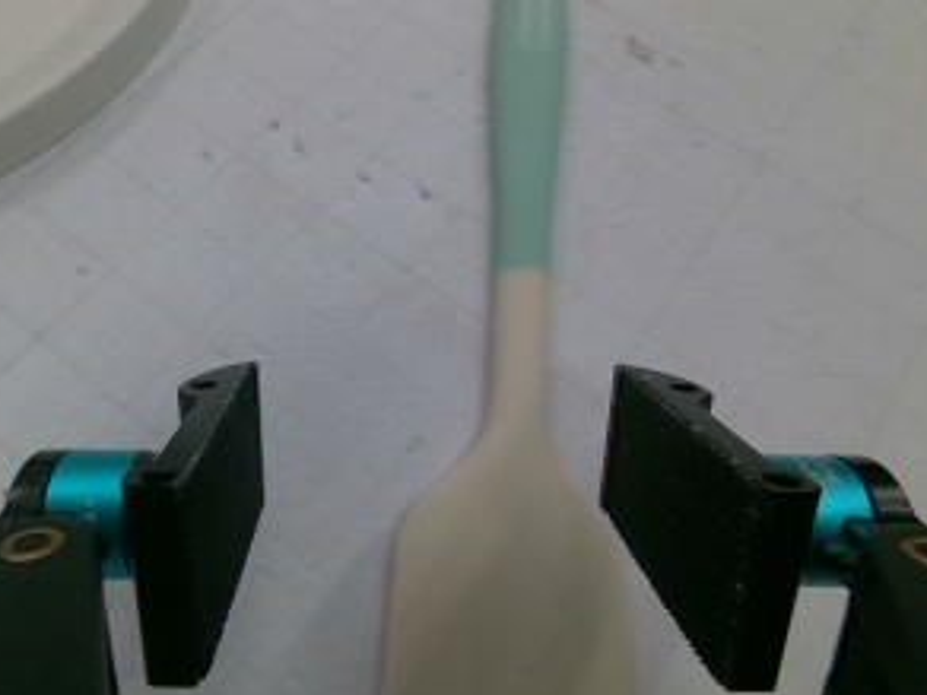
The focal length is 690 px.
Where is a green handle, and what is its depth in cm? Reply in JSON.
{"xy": [528, 39], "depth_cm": 17.3}
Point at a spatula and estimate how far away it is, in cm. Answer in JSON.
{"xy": [509, 671], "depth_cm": 11.6}
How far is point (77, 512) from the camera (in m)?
0.075
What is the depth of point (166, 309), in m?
0.140
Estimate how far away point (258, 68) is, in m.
0.166
